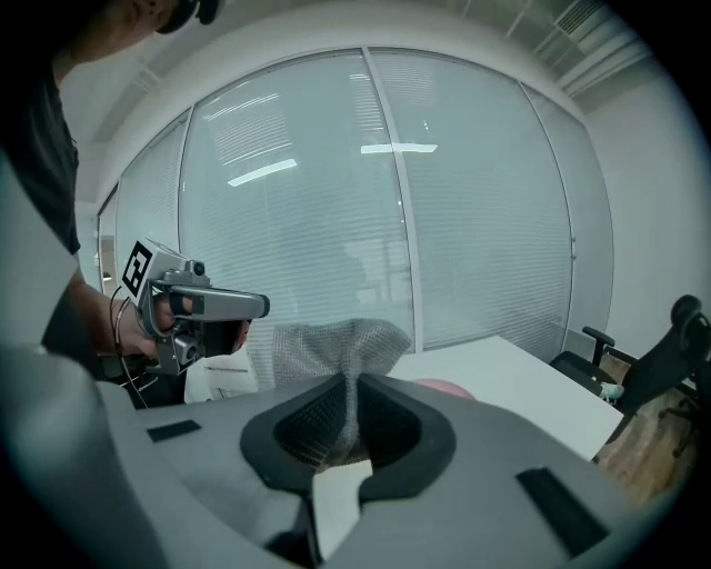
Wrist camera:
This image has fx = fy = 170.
> What's the camera depth reading for the spot at (476, 228) (cm)? A rough figure will do.
56 centimeters.
> What's the camera depth reading for the spot at (300, 271) (cm)? A rough figure will do.
61 centimeters.
> What's the camera depth reading for the spot at (353, 358) (cm)? A rough figure will do.
10 centimeters.
> What's the camera depth reading for the spot at (299, 185) (cm)? A rough figure will do.
56 centimeters.
> What's the camera depth reading for the spot at (414, 292) (cm)? A rough figure will do.
60 centimeters.
> What's the camera depth reading for the spot at (423, 198) (cm)? A rough figure will do.
56 centimeters.
> Camera distance of the spot at (373, 227) (cm)? A rough figure will do.
58 centimeters.
